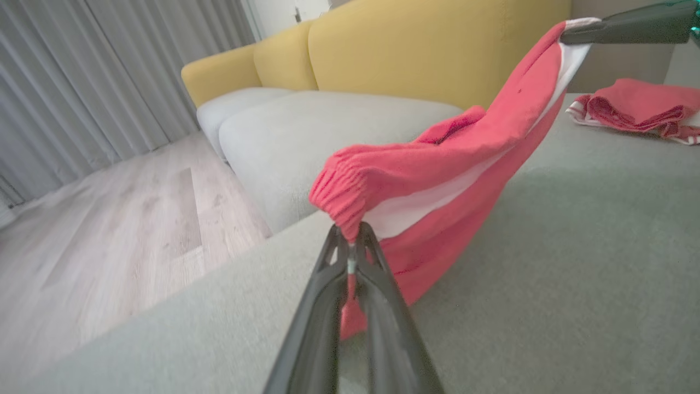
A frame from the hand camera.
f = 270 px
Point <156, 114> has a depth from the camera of 2769 mm.
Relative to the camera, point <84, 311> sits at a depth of 899 mm.
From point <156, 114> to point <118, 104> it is 326 mm.
